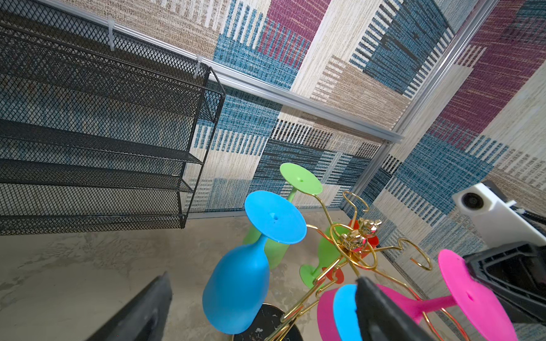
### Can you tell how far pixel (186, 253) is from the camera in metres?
0.491 m

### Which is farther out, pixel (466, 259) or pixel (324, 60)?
pixel (324, 60)

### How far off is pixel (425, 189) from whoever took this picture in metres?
0.801 m

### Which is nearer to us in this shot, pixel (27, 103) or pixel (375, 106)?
pixel (27, 103)

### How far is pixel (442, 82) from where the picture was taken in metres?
0.779 m

